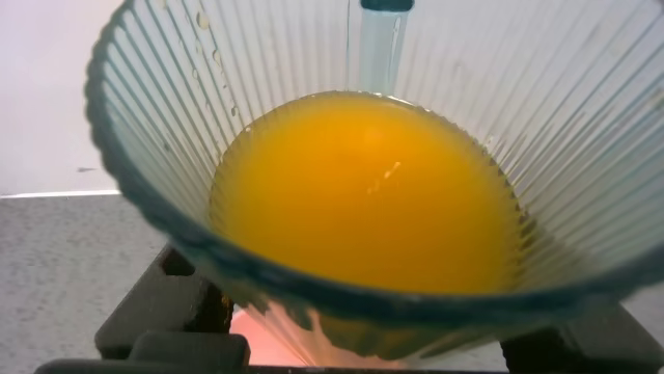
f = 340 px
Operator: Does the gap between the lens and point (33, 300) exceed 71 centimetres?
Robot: No
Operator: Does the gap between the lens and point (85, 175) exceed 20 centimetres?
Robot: Yes
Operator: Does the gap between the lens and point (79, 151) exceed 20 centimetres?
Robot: Yes
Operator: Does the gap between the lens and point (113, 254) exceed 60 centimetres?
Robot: No
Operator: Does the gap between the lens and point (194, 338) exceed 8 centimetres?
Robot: No
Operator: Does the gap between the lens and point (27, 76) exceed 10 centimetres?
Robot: Yes
